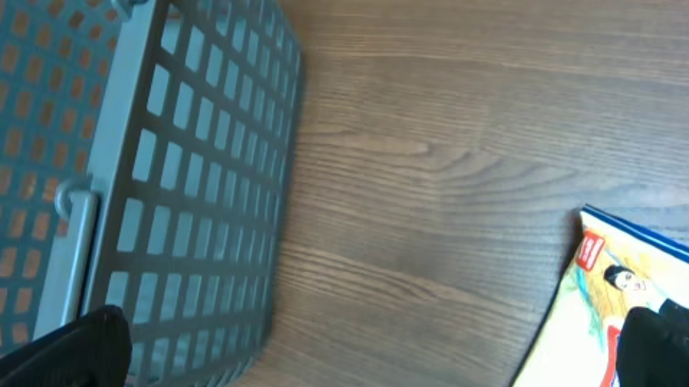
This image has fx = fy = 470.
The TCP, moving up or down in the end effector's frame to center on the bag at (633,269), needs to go 0.14 metres down.
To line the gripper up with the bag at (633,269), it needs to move 0.19 metres right.
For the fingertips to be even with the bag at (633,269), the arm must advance 0.19 metres.
